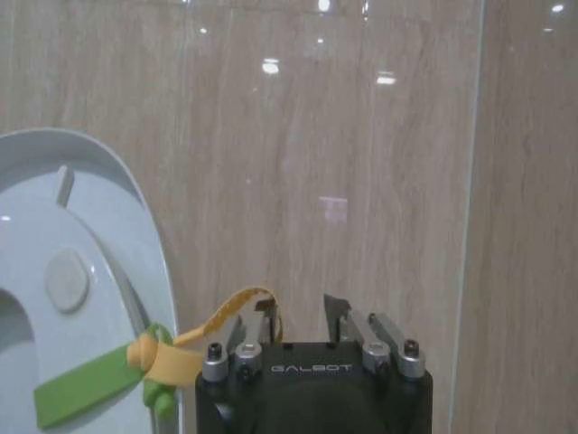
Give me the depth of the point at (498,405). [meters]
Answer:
It's 0.378 meters away.
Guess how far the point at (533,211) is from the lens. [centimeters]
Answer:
Roughly 34.2 centimeters from the viewpoint.
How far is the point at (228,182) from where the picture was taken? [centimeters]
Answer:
Roughly 49.8 centimeters from the viewpoint.
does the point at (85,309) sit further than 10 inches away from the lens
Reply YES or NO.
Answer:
NO.
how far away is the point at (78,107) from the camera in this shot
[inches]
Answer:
Somewhere near 20.4 inches.
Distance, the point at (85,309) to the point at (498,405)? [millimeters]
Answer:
469 millimeters or so.
